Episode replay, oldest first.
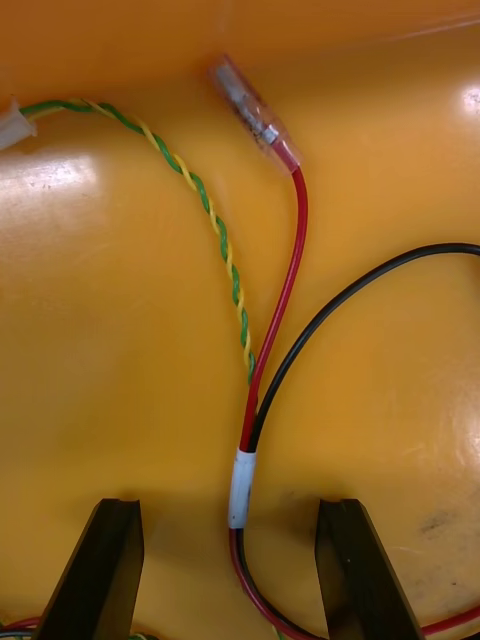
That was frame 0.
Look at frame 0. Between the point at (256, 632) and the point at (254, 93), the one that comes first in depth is the point at (254, 93).
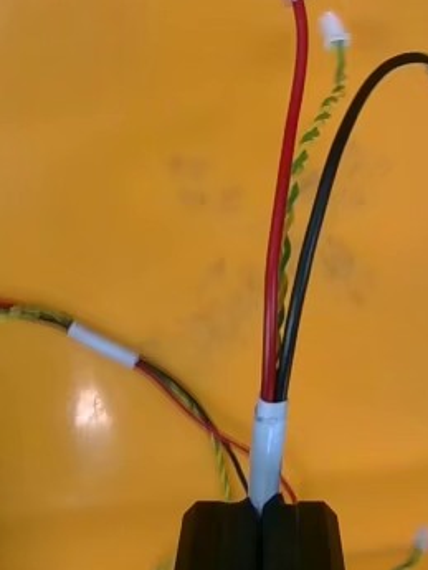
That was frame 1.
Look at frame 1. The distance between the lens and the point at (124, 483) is 0.247 meters.
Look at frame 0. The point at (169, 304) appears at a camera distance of 0.087 meters.
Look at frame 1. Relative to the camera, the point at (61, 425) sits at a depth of 0.235 meters.
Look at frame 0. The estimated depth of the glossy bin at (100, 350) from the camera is 0.091 meters.
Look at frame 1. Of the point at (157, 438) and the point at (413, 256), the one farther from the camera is the point at (157, 438).
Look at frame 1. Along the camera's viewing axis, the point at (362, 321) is 0.213 meters out.
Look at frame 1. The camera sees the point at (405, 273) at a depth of 0.205 meters.
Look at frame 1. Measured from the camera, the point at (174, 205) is 0.195 meters away.
